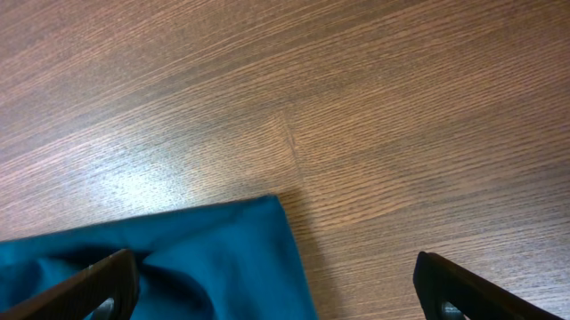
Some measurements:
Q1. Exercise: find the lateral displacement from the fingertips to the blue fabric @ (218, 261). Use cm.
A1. Left: 5.1 centimeters

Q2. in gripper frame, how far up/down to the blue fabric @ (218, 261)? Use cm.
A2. Down: 9.8 centimeters

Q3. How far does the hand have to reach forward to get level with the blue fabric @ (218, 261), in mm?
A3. 101 millimeters

